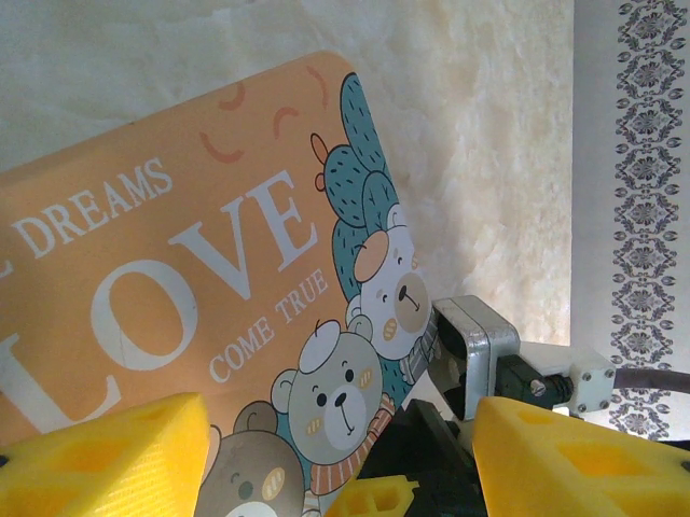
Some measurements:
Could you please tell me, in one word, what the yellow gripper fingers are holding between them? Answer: Nothing
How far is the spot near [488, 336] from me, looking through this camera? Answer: 6.3 inches.
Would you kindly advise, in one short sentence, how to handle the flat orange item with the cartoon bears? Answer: Please lift it gently by its edges so the printed surface doesn't get scratched.
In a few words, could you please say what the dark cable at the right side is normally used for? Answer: Carrying power or signals
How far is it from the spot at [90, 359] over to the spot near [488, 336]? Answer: 5.2 inches.
